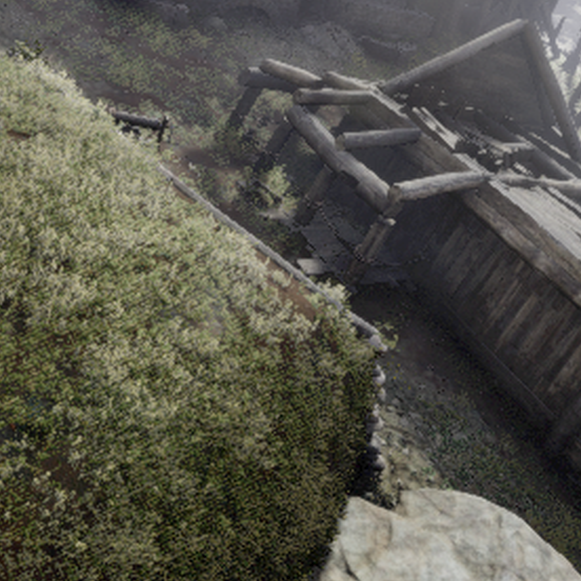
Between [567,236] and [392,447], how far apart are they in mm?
6027

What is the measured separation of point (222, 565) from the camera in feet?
25.2

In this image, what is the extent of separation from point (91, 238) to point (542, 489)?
30.6 ft

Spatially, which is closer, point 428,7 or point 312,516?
point 312,516

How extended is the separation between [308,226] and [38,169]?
8.94 meters

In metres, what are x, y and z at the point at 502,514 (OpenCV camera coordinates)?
(3.16, 3.22, 10.65)

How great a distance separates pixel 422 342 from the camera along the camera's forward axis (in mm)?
15351

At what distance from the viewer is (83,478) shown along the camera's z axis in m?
6.72

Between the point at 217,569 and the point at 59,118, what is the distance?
6.51m

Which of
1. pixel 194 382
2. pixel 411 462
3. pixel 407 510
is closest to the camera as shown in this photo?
pixel 194 382

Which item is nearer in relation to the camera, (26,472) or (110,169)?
(26,472)

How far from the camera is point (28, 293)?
290 inches

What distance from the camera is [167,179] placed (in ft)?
35.8

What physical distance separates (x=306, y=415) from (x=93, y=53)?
14.8 meters

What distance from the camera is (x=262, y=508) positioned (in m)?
7.98

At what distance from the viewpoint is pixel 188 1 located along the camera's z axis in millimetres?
23613

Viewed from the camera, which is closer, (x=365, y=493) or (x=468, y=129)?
(x=365, y=493)

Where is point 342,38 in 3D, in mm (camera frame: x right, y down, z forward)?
(2157, -10513, 26630)

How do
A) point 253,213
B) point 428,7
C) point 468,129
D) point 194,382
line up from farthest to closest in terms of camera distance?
point 428,7, point 468,129, point 253,213, point 194,382

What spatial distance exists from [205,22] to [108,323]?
18.8m

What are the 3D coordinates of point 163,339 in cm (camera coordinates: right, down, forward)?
(-144, 50, 793)

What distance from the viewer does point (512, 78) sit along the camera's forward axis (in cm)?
2081

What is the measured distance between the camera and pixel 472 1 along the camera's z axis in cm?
3669
